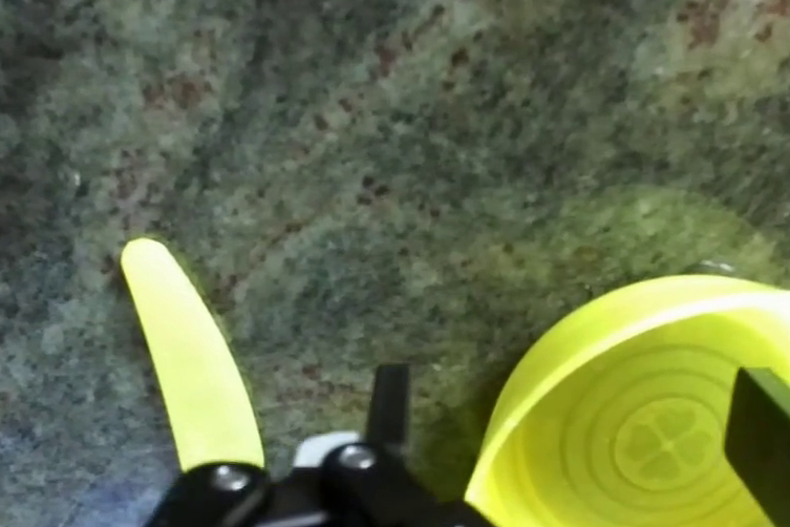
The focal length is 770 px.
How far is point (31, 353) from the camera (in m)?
0.20
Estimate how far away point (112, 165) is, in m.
0.18
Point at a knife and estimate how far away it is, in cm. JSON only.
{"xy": [196, 376], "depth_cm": 20.0}
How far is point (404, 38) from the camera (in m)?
0.17
